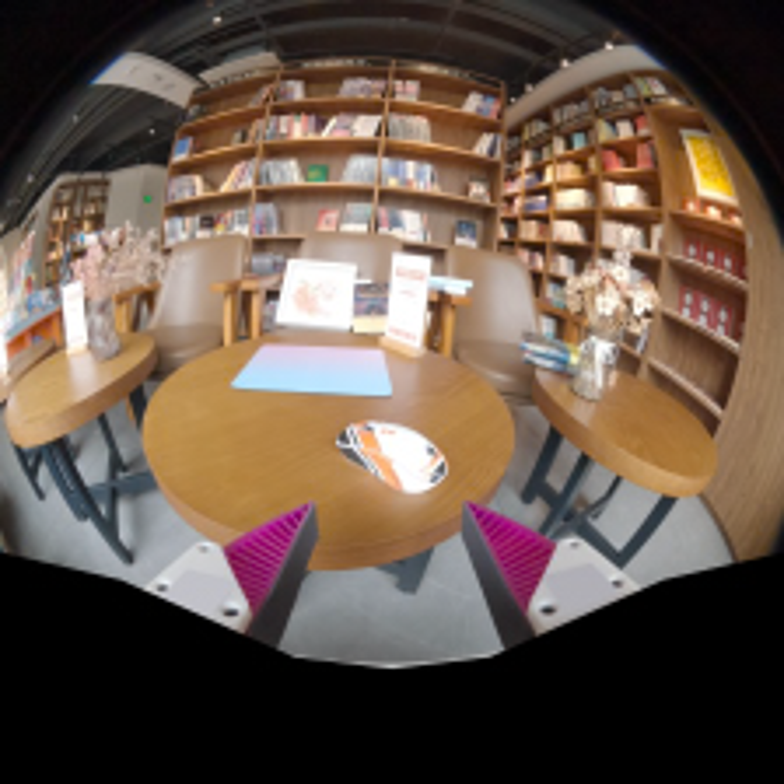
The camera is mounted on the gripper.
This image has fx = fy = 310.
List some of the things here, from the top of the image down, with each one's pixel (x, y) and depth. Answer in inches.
- book: [316, 173]; 69.2 in
- book: [358, 215]; 71.2 in
- book: [327, 218]; 78.5 in
- book: [467, 232]; 78.0 in
- brown leather chair: [369, 253]; 46.9 in
- white sign stand: [411, 274]; 23.9 in
- white framed picture: [313, 292]; 44.3 in
- book: [369, 299]; 44.8 in
- brown leather chair: [194, 313]; 43.5 in
- brown leather chair: [488, 334]; 49.1 in
- glass flower vase: [600, 351]; 19.9 in
- round wooden side table: [229, 460]; 11.7 in

